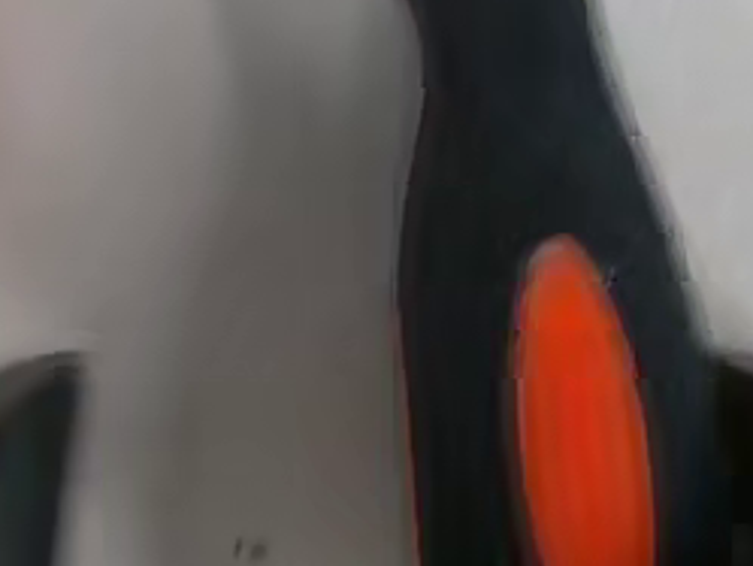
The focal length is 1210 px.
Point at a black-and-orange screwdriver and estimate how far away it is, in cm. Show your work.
Pixel: (567, 425)
Edge pixels: (401, 270), (670, 248)
Apparent span = √((670 - 401)² + (270 - 248)²) = 270 px
Real span ≈ 2.0 cm
Distance = focal length × real span / apparent span = 1210 × 2.0 / 270 = 9.0 cm
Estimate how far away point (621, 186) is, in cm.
9.2
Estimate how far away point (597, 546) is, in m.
0.084
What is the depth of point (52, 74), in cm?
11.6
